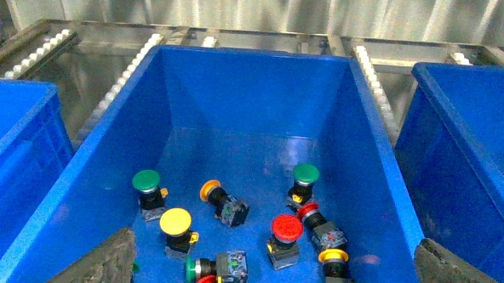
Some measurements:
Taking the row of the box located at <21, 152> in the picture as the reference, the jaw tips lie below it.
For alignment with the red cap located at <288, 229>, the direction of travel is right.
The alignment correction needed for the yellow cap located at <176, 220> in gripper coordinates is 9.0 centimetres to the left and 20.5 centimetres down.
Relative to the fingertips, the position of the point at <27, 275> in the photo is lower.
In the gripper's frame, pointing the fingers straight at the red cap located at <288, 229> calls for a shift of 5.1 centimetres to the right and 21.0 centimetres down.
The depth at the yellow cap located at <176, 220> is 43.4 centimetres.
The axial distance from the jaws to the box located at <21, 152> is 27.8 centimetres.
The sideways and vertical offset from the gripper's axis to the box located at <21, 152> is 26.8 centimetres to the left and 11.3 centimetres down.
